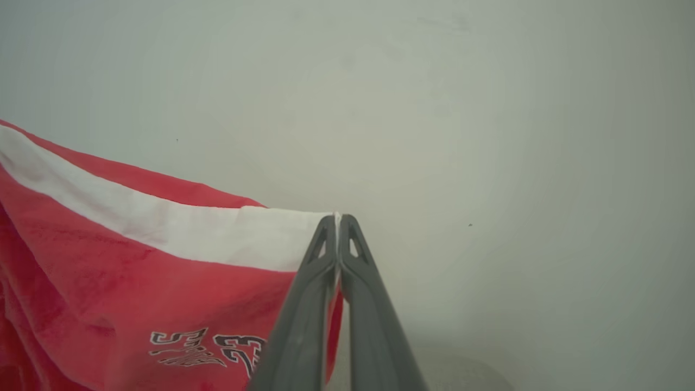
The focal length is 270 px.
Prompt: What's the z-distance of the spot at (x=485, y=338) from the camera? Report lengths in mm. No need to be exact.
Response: 574 millimetres.

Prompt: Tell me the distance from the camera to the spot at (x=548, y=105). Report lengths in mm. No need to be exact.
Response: 380 millimetres.

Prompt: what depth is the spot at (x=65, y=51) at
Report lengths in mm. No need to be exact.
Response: 463 millimetres.

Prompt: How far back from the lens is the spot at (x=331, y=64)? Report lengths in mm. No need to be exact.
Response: 411 millimetres.

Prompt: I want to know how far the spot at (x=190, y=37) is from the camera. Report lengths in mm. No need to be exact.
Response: 422 millimetres.

